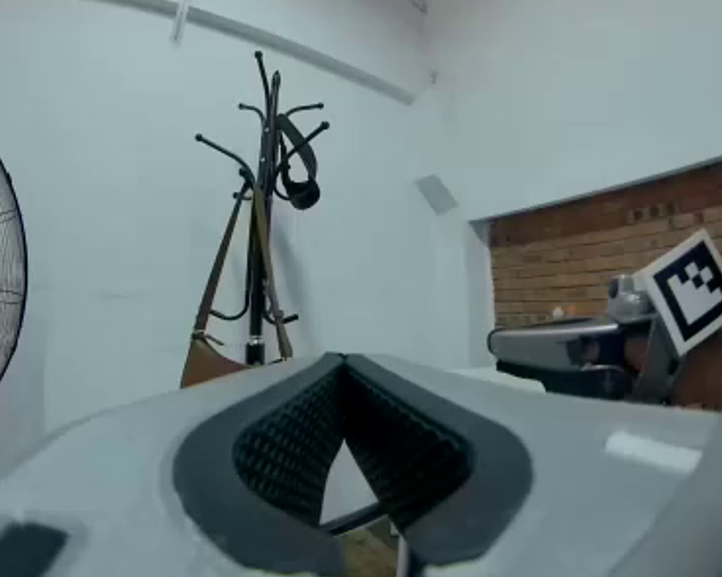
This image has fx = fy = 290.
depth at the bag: 0.7 m
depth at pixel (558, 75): 1.0 m
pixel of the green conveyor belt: Not in the image
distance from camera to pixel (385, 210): 1.4 m
